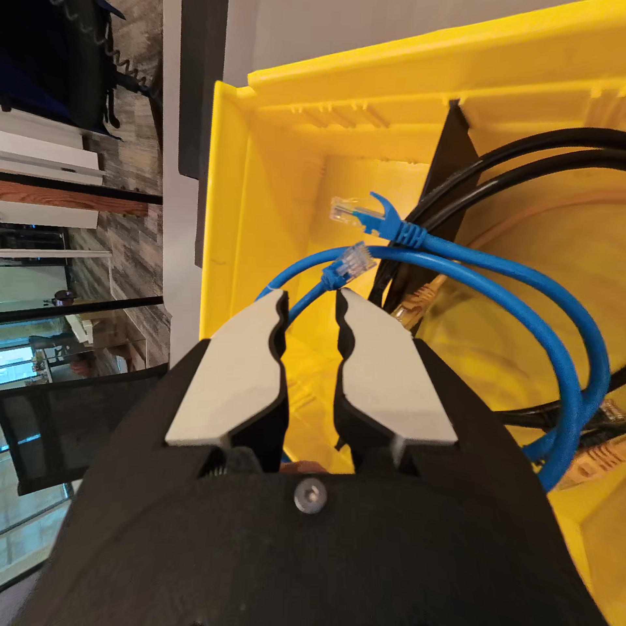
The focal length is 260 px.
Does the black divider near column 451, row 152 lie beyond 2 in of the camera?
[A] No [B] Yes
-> [B]
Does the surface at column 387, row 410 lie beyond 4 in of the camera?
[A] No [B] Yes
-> [A]
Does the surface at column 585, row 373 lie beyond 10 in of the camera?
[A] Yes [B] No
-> [B]
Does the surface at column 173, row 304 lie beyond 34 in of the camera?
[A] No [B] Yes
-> [A]
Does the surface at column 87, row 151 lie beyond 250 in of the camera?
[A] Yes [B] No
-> [B]
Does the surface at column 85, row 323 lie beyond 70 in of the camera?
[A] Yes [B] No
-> [A]
